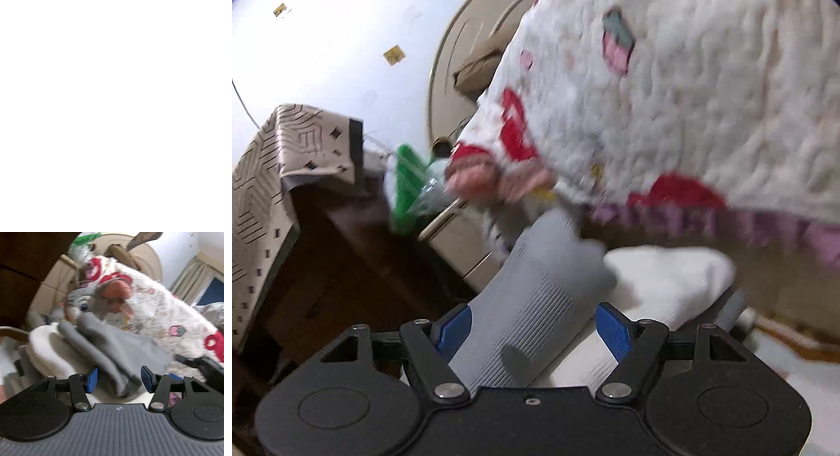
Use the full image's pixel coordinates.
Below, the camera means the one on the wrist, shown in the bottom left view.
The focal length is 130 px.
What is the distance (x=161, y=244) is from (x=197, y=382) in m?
1.70

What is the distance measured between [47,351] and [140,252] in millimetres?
1329

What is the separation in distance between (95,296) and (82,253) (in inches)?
10.53

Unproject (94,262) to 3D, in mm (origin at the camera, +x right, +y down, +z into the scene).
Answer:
(-102, -442, 593)

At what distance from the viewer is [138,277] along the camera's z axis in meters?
0.70

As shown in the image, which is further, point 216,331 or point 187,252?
point 187,252

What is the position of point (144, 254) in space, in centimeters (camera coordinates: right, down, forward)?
(33.8, -94.9, 108.0)

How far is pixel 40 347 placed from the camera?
186 mm

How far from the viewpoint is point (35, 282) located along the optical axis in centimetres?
29.3

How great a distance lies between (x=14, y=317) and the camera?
1.027ft

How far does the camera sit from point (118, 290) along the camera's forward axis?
18.00 inches

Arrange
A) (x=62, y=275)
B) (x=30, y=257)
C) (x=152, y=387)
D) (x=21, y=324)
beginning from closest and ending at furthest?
(x=152, y=387) → (x=30, y=257) → (x=21, y=324) → (x=62, y=275)

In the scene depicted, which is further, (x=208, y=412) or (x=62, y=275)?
(x=62, y=275)

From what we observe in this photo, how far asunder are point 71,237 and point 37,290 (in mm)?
184

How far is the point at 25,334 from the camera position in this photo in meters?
0.36

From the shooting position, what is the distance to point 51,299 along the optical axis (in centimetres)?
61.7

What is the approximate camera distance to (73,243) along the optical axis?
0.45 metres
